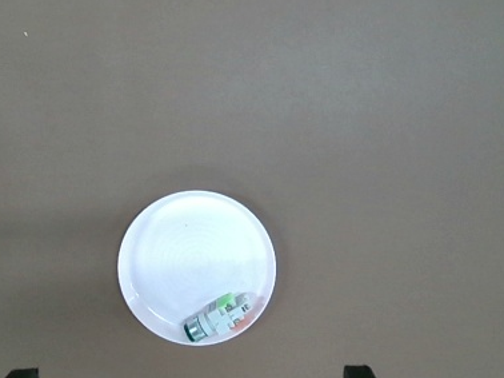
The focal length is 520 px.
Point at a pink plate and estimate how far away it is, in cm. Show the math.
Location: (184, 246)
Endpoints: (118, 268), (276, 268)
Size in pixels = 276 − 118 = 158 px
Actual size ≈ 18.7 cm
Depth = focal length × actual size / size in pixels = 520 × 18.7 / 158 = 61.5 cm
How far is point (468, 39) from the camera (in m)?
0.590
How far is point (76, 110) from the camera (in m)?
0.601
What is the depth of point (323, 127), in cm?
60.1
